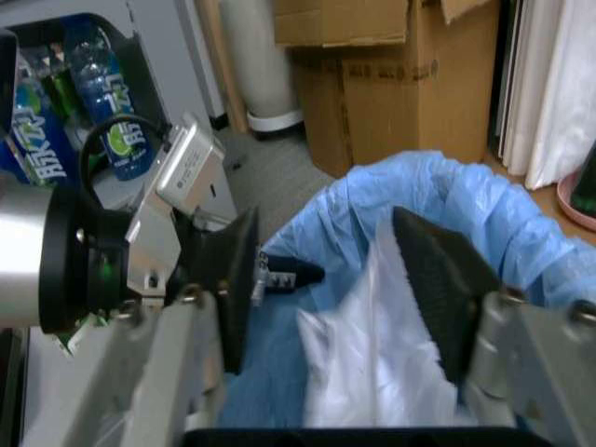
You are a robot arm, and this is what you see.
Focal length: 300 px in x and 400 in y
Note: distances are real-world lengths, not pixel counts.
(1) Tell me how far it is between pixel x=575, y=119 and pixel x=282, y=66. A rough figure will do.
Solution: approx. 97 cm
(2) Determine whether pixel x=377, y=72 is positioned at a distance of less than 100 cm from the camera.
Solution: yep
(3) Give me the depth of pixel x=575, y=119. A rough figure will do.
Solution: approx. 74 cm
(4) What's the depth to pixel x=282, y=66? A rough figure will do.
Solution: approx. 127 cm
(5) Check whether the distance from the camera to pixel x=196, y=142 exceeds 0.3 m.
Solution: nope
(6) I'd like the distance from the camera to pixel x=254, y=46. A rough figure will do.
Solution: approx. 124 cm
